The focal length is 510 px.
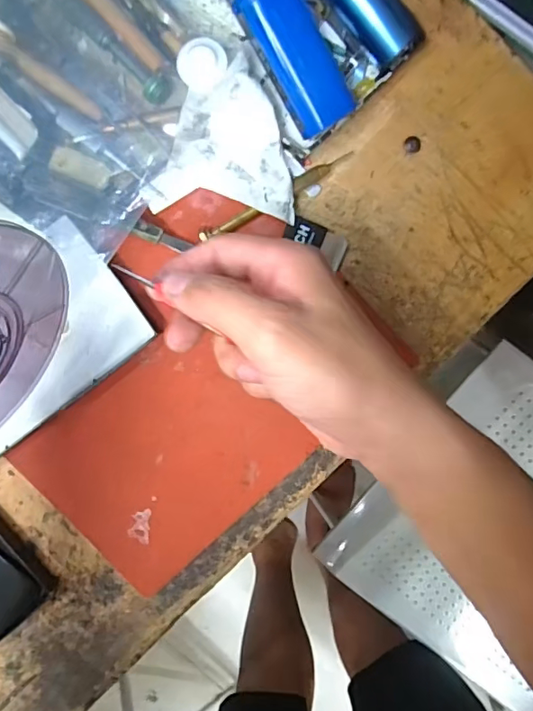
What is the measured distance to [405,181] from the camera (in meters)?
0.330

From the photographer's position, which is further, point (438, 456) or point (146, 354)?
point (146, 354)

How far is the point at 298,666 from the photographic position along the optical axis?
0.774 m

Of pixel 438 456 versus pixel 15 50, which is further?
pixel 15 50

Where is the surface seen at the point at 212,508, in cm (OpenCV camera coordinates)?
(-3.8, 10.8, 35.6)

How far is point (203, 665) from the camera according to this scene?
1161 mm

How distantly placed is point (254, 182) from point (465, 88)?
0.145 meters

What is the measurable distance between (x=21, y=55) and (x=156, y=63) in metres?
0.081

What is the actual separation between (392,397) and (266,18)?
21.9cm

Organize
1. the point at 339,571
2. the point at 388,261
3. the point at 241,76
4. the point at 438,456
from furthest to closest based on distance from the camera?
the point at 339,571
the point at 388,261
the point at 241,76
the point at 438,456

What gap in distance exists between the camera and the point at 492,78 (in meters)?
0.319

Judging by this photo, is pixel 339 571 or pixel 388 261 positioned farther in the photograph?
pixel 339 571

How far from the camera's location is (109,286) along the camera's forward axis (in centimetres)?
32.9

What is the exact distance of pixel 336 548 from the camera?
692mm

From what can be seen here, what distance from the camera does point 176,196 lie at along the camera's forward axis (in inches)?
12.97

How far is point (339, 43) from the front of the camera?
304 mm

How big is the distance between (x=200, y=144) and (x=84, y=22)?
4.09 inches

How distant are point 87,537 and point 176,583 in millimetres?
72

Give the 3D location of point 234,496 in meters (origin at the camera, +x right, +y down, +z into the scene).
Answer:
(-0.022, 0.098, 0.353)

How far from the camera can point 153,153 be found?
0.316 metres

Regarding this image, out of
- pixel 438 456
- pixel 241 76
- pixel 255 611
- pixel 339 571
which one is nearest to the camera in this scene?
pixel 438 456

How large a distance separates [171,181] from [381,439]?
0.711 ft

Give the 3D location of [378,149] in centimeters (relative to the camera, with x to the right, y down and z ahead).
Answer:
(7.3, -13.3, 32.7)
